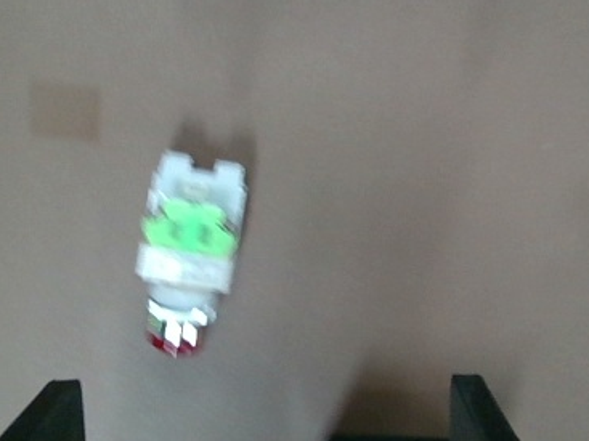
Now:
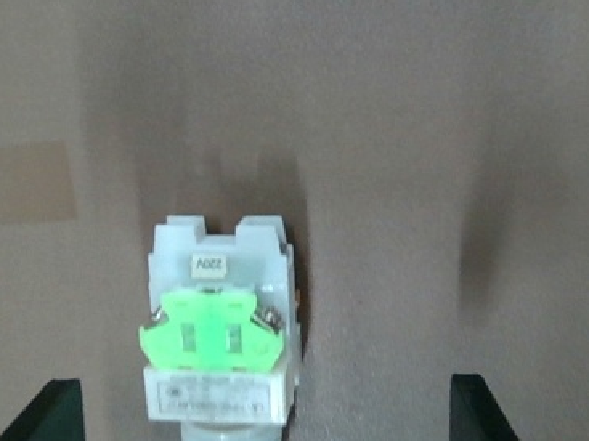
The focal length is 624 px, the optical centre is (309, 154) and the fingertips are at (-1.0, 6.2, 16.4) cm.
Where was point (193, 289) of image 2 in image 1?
[182, 199]
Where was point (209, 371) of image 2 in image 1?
[183, 251]
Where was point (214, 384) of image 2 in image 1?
[185, 259]
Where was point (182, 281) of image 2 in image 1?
[174, 193]
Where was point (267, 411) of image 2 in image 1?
[216, 282]
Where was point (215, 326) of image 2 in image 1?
[194, 224]
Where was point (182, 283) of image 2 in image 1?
[174, 194]
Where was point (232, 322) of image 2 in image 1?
[205, 224]
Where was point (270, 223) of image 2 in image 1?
[236, 167]
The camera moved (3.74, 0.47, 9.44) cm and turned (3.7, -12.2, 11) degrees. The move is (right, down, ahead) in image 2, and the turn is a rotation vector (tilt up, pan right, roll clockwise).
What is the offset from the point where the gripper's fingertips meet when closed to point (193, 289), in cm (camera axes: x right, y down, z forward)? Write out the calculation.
Match in image 1: (182, 199)
Lens distortion: small
With the camera's turn undone = (182, 199) rotated by (-3.7, 12.2, -11) degrees = (330, 249)
Shift in x = 330 - 193 = 137 px
Pixels from centre = 330 - 309 = 21 px
Depth = (focal length * move right - pixels from centre * move ahead) / shift = (624 * 3.74 - 21 * 9.44) / 137 = (2333.76 - 198.24) / 137 = 2135.52 / 137 = 15.6 cm
Right of the camera = (x - centre x) * depth / focal length = (193 - 309) * 15.6 / 624 = -2.9 cm
Down from the camera = (y - centre y) * depth / focal length = (289 - 154) * 15.6 / 624 = 3.4 cm
Offset = (right, down, depth) - fingertips = (-2.9, 3.4, 15.6) - (-1.0, 6.2, 16.4) = (-1.9, -2.8, -0.8) cm
Between the fingers? no
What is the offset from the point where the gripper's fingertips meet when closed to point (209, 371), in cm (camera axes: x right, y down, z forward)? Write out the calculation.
Match in image 1: (183, 251)
Lens distortion: small
With the camera's turn undone = (183, 251) rotated by (-3.7, 12.2, -11) degrees = (341, 300)
Shift in x = 341 - 209 = 132 px
Pixels from centre = 341 - 309 = 32 px
Depth = (focal length * move right - pixels from centre * move ahead) / shift = (624 * 3.74 - 32 * 9.44) / 132 = (2333.76 - 302.08) / 132 = 2031.68 / 132 = 15.4 cm
Right of the camera = (x - centre x) * depth / focal length = (209 - 309) * 15.4 / 624 = -2.5 cm
Down from the camera = (y - centre y) * depth / focal length = (371 - 154) * 15.4 / 624 = 5.4 cm
Offset = (right, down, depth) - fingertips = (-2.5, 5.4, 15.4) - (-1.0, 6.2, 16.4) = (-1.5, -0.8, -1.0) cm
Between the fingers? yes
